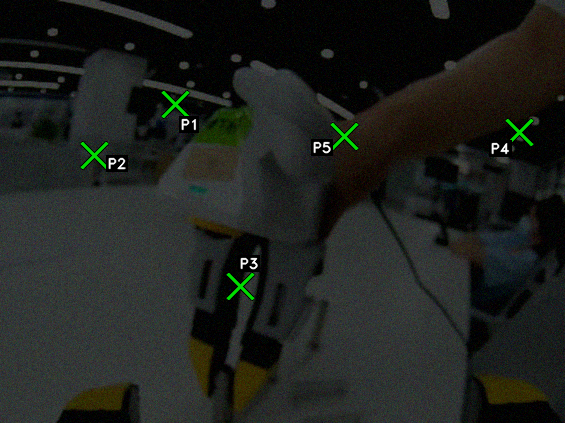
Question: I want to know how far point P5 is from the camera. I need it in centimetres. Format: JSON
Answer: {"answer_cm": 19}

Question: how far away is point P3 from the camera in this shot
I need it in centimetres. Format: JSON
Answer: {"answer_cm": 20}

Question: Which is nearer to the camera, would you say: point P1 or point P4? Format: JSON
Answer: {"answer": "point P4"}

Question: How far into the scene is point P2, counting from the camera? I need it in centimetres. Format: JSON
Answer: {"answer_cm": 252}

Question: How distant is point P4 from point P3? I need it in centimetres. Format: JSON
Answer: {"answer_cm": 645}

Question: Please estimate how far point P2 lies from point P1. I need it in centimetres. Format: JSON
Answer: {"answer_cm": 383}

